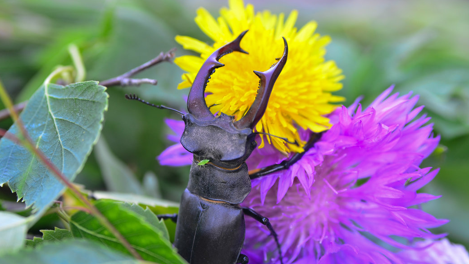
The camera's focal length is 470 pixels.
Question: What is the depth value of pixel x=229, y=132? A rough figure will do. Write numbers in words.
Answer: nine centimetres

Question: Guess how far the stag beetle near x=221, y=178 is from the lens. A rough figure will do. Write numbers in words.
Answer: nine centimetres

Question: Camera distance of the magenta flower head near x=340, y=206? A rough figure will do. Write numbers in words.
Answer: ten centimetres

